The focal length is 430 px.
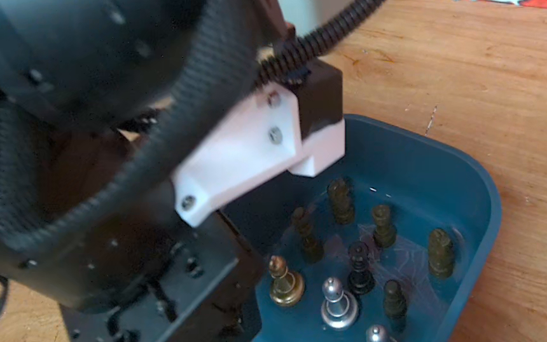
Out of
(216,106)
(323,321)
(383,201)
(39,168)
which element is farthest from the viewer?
(383,201)

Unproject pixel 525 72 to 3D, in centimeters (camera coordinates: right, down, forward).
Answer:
(25.4, -9.3, 39.5)

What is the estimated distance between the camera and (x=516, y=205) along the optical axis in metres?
0.309

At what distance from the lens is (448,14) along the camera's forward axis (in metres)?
0.499

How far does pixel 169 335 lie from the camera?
15.3 cm

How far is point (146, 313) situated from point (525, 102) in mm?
365

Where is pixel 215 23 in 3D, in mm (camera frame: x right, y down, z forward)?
(-11, -28, 86)

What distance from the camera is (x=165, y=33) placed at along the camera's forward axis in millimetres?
95

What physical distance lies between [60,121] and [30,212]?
0.086ft

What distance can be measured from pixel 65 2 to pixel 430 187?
0.902ft

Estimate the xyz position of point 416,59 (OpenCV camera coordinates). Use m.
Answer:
(0.162, -0.119, 0.459)

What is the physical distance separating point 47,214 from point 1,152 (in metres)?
0.018

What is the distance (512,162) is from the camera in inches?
13.13

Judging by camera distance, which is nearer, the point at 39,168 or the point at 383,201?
the point at 39,168

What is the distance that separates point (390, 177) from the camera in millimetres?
335

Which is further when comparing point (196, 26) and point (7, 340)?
point (7, 340)

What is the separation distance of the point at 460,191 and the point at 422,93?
158 mm

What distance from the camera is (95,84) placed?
0.101 meters

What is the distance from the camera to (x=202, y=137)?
3.81 inches

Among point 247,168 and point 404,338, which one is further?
point 404,338

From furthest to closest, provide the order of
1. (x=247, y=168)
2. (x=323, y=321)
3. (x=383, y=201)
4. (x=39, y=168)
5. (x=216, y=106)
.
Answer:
1. (x=383, y=201)
2. (x=323, y=321)
3. (x=247, y=168)
4. (x=39, y=168)
5. (x=216, y=106)

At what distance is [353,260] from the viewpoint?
304 millimetres

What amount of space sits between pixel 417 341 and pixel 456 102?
0.225 meters
